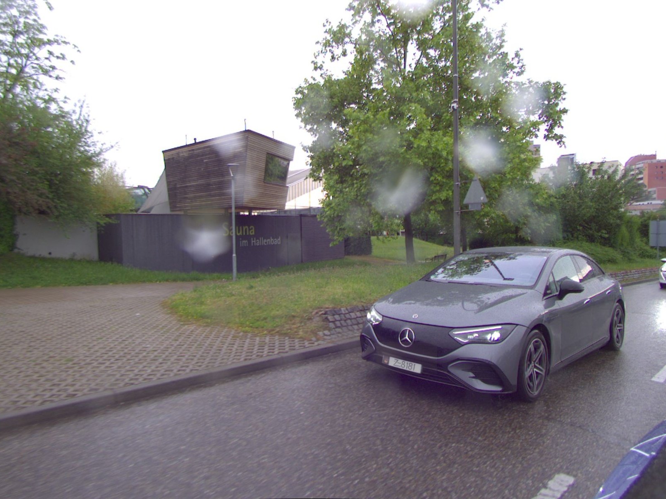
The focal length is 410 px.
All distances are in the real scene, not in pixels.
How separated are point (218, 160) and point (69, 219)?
752 centimetres

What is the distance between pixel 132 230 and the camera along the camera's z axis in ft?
60.9

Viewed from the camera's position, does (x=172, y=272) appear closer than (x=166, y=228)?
Yes

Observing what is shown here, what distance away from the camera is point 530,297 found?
439 centimetres

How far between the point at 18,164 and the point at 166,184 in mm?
10117

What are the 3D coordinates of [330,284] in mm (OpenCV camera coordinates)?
(-66, 755, 9301)

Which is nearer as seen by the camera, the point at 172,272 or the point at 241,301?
the point at 241,301

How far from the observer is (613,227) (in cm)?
2356

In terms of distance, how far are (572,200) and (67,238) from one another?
81.6ft

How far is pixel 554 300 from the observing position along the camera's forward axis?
4.65 m

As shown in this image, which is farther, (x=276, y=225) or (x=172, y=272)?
(x=276, y=225)

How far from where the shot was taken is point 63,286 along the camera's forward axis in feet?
43.7

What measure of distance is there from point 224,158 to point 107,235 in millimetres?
6718

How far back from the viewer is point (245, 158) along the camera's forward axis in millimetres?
20168

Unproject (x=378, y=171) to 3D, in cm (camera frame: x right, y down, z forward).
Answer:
(185, -302, 1678)

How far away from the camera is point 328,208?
1544 centimetres

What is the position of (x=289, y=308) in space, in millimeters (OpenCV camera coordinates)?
(-780, 1000, 7238)

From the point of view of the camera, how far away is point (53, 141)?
16.8 metres

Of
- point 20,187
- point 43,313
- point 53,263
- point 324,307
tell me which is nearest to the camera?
point 324,307

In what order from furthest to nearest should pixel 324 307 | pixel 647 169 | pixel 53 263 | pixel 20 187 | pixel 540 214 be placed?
pixel 647 169, pixel 540 214, pixel 53 263, pixel 20 187, pixel 324 307

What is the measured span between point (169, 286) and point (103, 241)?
7379mm

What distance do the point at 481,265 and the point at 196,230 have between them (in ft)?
57.9

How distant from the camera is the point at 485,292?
460cm
